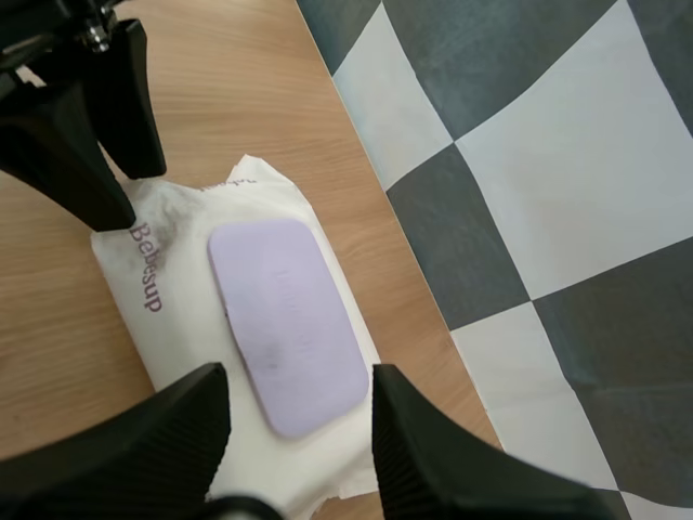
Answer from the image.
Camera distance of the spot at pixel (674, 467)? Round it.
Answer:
27cm.
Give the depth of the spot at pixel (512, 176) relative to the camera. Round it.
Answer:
35cm.
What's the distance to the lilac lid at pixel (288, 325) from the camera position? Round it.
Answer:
21cm.
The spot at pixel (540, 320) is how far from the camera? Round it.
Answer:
34cm.
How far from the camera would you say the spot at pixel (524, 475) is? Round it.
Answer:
7cm.
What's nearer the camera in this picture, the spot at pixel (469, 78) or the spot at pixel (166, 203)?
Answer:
The spot at pixel (166, 203).
